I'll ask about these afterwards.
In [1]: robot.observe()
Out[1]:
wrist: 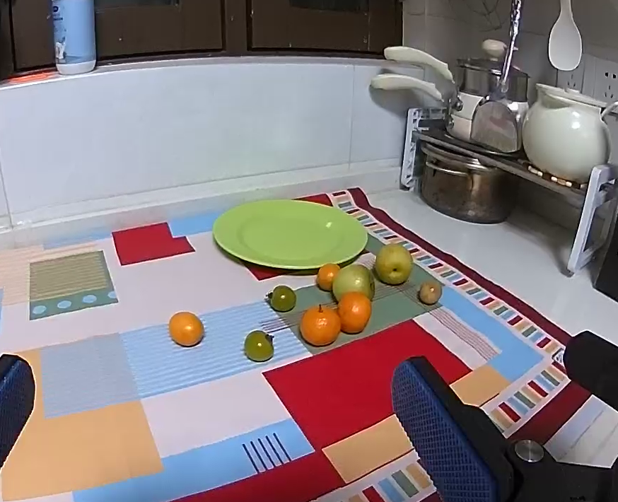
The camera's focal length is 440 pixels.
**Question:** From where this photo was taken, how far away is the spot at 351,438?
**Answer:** About 33.3 cm.

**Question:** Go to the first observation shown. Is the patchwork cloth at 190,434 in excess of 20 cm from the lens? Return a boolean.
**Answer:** True

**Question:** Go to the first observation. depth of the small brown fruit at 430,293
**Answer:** About 50.6 cm.

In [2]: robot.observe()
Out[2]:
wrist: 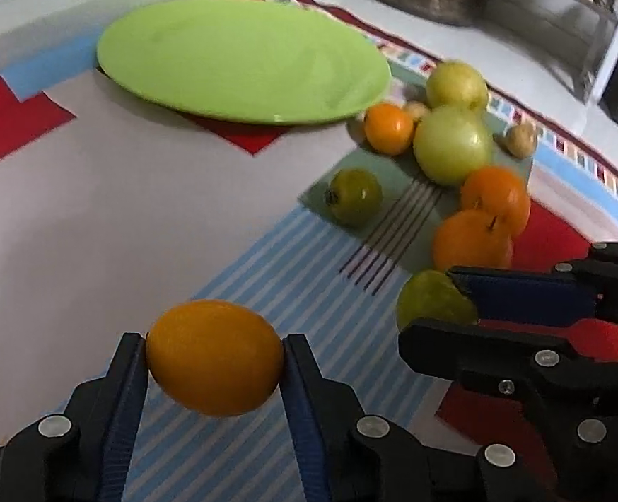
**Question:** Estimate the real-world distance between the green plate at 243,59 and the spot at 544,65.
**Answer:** About 47.3 cm.

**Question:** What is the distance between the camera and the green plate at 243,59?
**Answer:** About 30.9 cm.

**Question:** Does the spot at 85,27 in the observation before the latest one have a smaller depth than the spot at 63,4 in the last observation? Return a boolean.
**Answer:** False

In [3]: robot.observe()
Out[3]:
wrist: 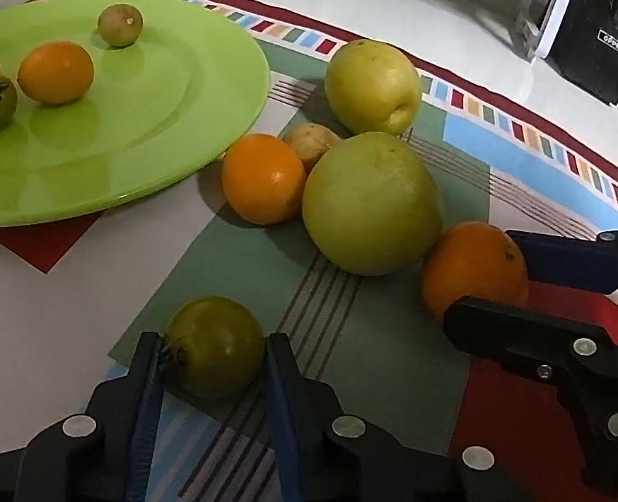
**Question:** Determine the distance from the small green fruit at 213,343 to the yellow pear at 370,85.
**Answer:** About 13.9 cm.

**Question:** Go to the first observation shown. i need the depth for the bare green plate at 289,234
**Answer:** About 64.9 cm.

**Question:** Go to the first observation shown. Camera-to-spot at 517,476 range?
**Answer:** About 6.9 cm.

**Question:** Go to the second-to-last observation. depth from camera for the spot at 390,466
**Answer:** About 7.2 cm.

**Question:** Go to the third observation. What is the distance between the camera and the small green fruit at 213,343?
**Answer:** About 10.7 cm.

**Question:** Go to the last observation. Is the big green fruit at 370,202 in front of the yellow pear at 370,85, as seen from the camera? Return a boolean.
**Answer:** True

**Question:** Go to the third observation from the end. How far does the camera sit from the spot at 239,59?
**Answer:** About 64.7 cm.

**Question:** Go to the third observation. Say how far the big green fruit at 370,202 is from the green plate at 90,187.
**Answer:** About 9.7 cm.

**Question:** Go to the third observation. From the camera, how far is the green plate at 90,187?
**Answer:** About 13.9 cm.

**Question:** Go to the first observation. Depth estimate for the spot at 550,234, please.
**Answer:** About 74.3 cm.

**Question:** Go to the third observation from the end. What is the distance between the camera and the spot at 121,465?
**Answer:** About 27.7 cm.

